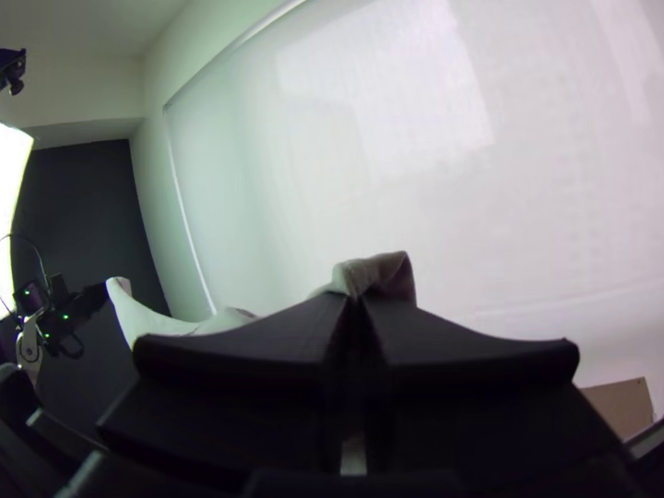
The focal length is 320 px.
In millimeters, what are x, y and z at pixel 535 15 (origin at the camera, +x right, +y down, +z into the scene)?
(425, -481, 424)

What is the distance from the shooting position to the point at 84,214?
4.631 feet

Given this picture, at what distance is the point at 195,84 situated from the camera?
1.083m

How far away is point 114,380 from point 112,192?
1100 mm

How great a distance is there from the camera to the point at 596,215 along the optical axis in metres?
0.499

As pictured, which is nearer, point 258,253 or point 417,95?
point 417,95

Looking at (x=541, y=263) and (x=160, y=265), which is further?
(x=160, y=265)

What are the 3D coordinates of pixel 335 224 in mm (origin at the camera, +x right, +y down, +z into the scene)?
(9, -68, 880)

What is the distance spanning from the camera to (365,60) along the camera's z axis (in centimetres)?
68.1

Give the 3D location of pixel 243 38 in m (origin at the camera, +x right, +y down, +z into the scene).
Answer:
(-0.311, -0.690, 0.859)

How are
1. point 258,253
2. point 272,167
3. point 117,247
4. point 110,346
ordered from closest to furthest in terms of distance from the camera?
point 272,167
point 258,253
point 110,346
point 117,247

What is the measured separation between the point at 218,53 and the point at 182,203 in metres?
0.686

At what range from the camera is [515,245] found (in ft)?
2.054

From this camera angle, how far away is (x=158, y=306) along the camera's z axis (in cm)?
174.3

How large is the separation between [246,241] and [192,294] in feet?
2.063

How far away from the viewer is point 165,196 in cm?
141.1

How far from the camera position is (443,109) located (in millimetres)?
622

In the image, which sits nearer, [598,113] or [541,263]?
[598,113]

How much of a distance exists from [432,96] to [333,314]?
27.24 inches

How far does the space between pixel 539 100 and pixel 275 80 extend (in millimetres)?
733

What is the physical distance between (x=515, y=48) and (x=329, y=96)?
48.7cm

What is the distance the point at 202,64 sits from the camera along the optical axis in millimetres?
996

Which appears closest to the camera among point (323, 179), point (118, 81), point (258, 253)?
point (323, 179)
